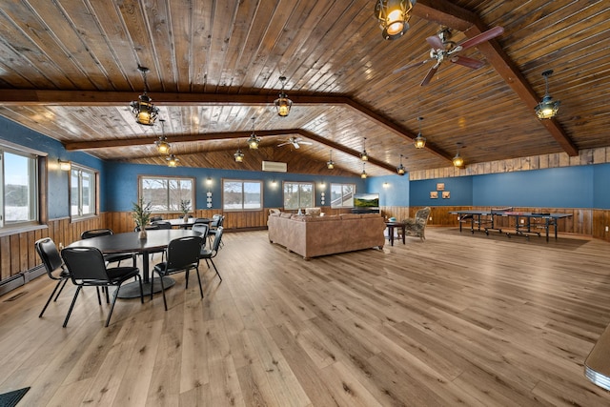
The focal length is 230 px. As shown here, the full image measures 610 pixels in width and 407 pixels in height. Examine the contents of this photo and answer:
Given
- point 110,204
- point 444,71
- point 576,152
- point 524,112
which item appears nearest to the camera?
point 444,71

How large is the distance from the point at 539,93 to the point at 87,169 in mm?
11004

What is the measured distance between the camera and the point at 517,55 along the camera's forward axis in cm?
388

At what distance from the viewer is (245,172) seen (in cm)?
1008

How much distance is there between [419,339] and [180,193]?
363 inches

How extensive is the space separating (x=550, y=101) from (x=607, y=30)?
1.03 metres

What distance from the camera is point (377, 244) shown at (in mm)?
5836

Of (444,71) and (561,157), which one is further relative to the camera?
(561,157)

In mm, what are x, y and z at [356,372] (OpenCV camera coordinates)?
(394, 1281, 1753)

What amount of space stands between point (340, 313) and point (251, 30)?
11.1 ft

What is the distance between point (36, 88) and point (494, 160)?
38.1 ft

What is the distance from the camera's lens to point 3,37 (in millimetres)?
2100

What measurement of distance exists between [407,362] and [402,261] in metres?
3.16

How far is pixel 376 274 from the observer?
395cm

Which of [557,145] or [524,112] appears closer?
[524,112]

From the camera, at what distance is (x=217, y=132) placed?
263 inches

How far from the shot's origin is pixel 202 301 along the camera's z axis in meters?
2.97

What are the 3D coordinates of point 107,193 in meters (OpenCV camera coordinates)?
(-6.78, -0.36, 7.92)

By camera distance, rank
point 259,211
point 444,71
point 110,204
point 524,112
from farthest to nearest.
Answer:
point 259,211, point 110,204, point 524,112, point 444,71

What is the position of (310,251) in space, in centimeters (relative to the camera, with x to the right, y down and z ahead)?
(11, 101, 492)

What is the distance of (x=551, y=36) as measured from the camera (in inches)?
135

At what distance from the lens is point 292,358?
1907 millimetres

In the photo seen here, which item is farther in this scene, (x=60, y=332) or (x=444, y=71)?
(x=444, y=71)
